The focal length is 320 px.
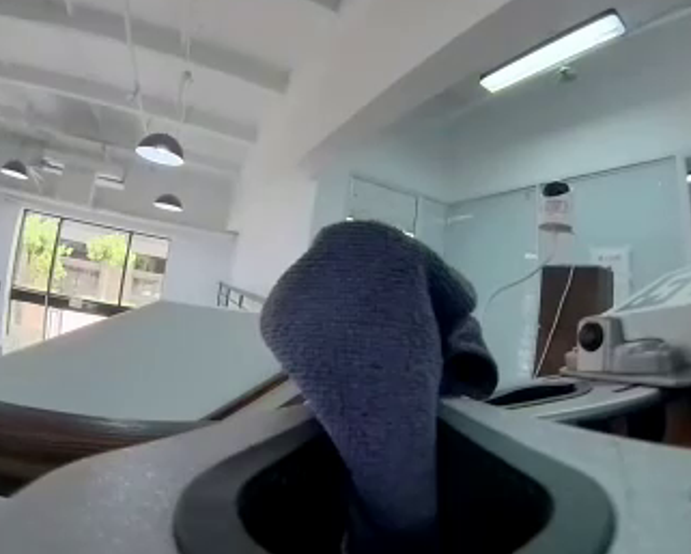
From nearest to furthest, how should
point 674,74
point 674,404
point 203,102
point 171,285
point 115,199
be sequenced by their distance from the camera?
point 674,404 → point 674,74 → point 203,102 → point 115,199 → point 171,285

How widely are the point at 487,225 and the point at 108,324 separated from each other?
3310 mm

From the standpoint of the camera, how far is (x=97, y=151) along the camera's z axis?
5.278 meters

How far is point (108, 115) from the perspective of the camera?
4574mm

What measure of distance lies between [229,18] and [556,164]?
3681 mm

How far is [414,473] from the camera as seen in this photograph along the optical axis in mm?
85

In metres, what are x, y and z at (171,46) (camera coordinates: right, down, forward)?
(-2.146, -2.612, 3.121)

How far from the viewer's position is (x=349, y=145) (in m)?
2.165

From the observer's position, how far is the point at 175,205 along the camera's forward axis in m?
5.610

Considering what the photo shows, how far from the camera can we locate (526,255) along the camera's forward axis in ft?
9.077

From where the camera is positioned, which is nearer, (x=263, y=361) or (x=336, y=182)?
(x=263, y=361)

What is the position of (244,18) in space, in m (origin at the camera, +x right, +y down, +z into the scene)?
(-1.160, -2.665, 2.800)

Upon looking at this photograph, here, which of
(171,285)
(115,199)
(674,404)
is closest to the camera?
(674,404)

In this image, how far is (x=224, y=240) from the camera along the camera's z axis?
713.6cm

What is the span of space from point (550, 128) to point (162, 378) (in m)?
3.630

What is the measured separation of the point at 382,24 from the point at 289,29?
1920mm

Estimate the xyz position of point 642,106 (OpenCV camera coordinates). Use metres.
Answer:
(2.395, -1.357, 1.771)

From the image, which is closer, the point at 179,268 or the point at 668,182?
the point at 668,182

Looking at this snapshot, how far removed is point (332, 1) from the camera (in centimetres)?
241.2

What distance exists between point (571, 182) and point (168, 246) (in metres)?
7.214

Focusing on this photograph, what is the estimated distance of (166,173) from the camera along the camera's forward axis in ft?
19.889

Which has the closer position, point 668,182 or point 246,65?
point 668,182

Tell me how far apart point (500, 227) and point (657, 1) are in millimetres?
2506
